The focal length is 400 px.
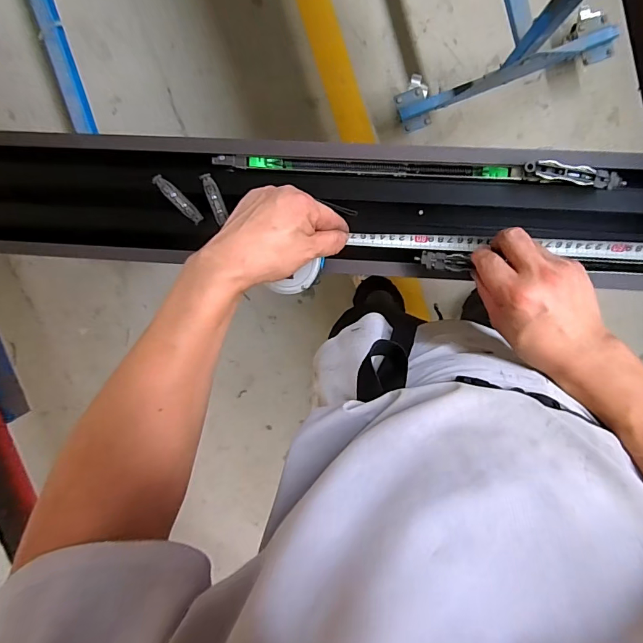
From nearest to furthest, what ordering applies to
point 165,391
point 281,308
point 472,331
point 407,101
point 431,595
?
point 431,595 < point 165,391 < point 472,331 < point 407,101 < point 281,308

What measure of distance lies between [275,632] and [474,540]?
0.112 meters

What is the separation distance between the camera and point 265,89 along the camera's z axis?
45.81 inches

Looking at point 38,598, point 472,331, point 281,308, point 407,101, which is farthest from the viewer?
point 281,308

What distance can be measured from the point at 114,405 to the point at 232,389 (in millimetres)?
1280

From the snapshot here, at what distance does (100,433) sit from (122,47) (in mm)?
1387

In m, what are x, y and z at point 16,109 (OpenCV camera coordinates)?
(-0.982, -0.707, 1.368)

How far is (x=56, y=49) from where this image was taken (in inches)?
37.67

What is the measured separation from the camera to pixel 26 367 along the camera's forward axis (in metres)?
1.607

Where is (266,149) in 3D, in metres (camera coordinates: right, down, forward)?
(-0.059, -0.201, 0.452)

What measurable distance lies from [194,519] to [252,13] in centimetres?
169.9

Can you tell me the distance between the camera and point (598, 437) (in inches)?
11.43

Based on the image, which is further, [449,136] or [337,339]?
[449,136]

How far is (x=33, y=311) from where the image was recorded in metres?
1.535

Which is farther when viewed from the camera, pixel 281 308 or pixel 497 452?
pixel 281 308

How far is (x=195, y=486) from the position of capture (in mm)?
1593

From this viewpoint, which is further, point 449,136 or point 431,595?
point 449,136

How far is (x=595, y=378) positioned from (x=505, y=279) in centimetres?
10.7

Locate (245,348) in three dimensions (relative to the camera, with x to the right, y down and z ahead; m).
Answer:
(-0.260, 0.083, 1.517)

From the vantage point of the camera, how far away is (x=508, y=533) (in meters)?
0.234

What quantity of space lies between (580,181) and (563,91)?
1016 mm

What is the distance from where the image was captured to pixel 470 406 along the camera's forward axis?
0.990 feet

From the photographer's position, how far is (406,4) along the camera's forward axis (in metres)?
1.074
